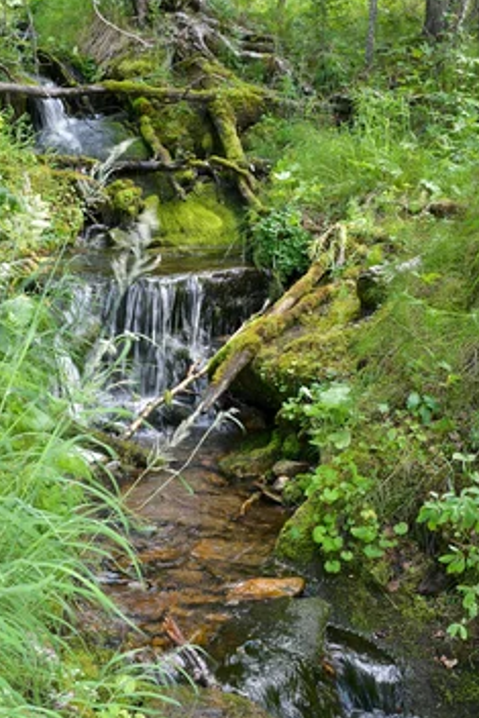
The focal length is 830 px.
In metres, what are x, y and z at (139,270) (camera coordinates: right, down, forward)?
(-0.34, -0.29, 2.77)

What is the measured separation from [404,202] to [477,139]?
1.34m

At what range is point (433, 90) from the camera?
11.0 m

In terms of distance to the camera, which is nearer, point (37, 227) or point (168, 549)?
point (37, 227)

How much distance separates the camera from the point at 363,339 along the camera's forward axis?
5.60m

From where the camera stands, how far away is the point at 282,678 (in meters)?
3.61

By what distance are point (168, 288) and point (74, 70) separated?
243 inches

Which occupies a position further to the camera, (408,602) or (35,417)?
(408,602)

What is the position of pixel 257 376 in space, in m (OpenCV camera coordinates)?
(0.13, 0.13, 6.21)

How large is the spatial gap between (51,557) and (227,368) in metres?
4.17

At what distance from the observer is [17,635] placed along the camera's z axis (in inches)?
71.5

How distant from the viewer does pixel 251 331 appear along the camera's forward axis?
6480 mm

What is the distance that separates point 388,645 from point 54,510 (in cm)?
230

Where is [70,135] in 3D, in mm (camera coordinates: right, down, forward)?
(-2220, -2908, 10903)

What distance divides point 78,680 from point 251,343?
13.8ft

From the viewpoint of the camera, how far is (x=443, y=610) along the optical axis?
4.10 metres

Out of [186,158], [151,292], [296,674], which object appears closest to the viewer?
[296,674]

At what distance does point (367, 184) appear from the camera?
793 centimetres

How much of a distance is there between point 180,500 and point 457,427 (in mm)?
1914

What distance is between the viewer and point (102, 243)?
887 centimetres

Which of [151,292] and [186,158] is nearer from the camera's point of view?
[151,292]

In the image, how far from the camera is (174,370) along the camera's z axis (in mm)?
7262

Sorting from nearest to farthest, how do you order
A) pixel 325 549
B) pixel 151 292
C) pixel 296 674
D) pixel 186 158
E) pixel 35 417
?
pixel 35 417 → pixel 296 674 → pixel 325 549 → pixel 151 292 → pixel 186 158
